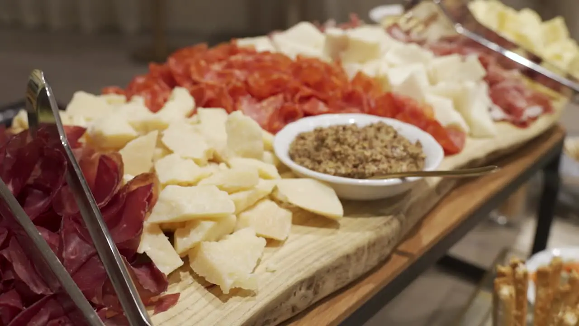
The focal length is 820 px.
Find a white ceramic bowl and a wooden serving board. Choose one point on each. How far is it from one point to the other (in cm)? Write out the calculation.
White ceramic bowl: at (349, 183), depth ~ 65.1 cm
Wooden serving board: at (332, 247), depth ~ 62.4 cm
Gap across the image ~ 5.0 cm
Depth gap = 65.1 - 62.4 = 2.7 cm
Total distance = sqrt(gap across the image**2 + depth gap**2) = sqrt(5.0**2 + 2.7**2) = 5.7 cm
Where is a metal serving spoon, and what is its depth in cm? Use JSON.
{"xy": [440, 173], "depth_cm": 63.6}
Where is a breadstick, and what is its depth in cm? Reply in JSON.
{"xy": [543, 296], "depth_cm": 68.8}
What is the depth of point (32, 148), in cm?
57.5
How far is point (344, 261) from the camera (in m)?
0.620
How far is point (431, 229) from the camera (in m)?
0.713
